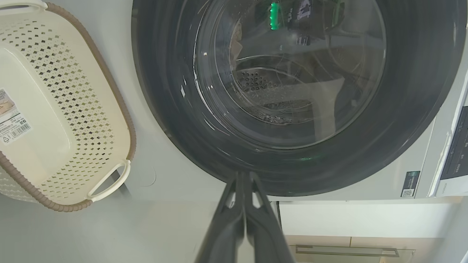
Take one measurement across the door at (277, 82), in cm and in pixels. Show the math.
Physical span ≈ 46.0 cm
Endpoints: (139, 82), (451, 82)
Apparent span = 451 - 139 = 312 px
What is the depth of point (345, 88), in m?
0.393
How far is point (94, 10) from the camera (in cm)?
36.9
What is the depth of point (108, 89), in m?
0.428
